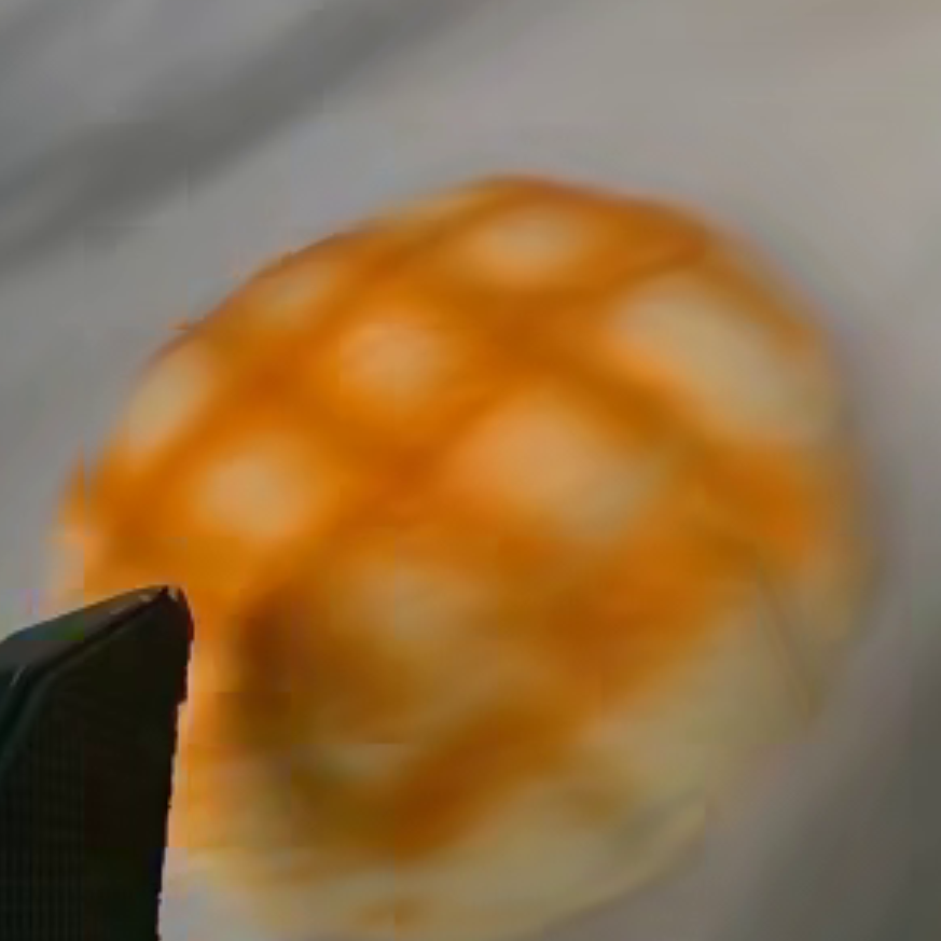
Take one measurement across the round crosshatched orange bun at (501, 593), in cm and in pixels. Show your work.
Actual size ≈ 6.5 cm
Endpoints: (342, 232), (630, 886)
Size in pixels = √((630 - 342)² + (886 - 232)²) = 715 px
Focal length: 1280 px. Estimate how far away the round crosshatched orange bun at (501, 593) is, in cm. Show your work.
Distance from the camera = focal length · actual size / size in pixels = 1280 · 6.5 / 715 = 11.6 cm
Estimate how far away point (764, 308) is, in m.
0.123
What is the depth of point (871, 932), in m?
0.108
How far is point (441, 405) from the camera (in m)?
0.114
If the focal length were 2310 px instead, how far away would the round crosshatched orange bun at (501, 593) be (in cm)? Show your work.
Distance from the camera = focal length · actual size / size in pixels = 2310 · 6.5 / 715 = 21.0 cm
